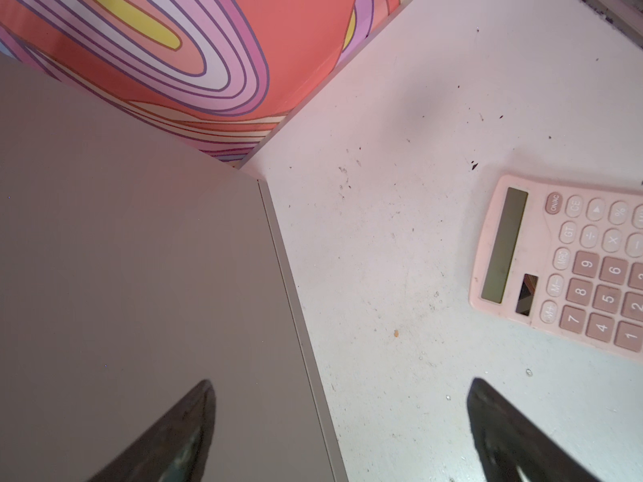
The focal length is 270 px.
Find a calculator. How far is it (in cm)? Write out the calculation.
Location: (592, 266)
Edge pixels: (575, 340), (609, 189)
Size in pixels = √((609 - 575)² + (340 - 189)²) = 155 px
True size ≈ 11.9 cm
Depth = focal length · true size / size in pixels = 270 · 11.9 / 155 = 20.7 cm
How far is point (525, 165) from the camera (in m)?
0.28
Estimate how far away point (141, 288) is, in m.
0.24
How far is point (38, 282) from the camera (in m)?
0.18
